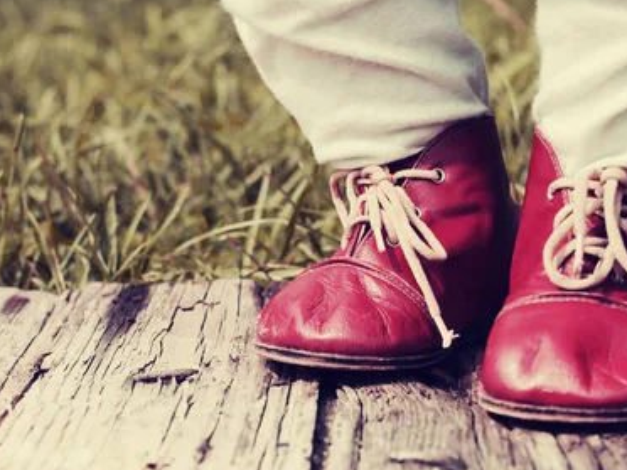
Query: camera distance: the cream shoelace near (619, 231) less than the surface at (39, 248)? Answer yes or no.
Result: Yes
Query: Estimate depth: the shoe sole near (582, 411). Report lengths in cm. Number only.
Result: 55.4
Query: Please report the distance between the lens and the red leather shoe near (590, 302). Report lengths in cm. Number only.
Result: 58.5
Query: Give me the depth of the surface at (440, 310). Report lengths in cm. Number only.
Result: 62.6
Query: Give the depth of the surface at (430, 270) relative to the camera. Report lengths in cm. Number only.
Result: 62.5
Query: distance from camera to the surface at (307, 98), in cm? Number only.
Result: 62.9
